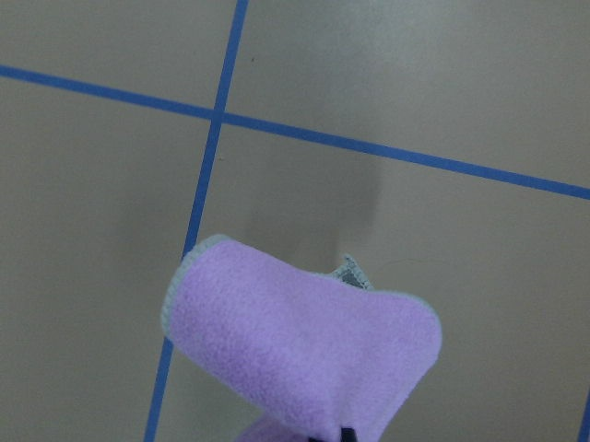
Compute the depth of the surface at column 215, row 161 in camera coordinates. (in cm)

about 39.7 cm

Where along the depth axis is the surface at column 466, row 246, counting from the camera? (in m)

about 0.397 m

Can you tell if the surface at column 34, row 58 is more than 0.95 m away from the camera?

no

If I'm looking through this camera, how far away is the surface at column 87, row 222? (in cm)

about 39.9 cm

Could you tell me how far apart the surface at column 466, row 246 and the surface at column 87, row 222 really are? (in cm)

about 35.4 cm

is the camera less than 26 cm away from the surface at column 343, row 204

no

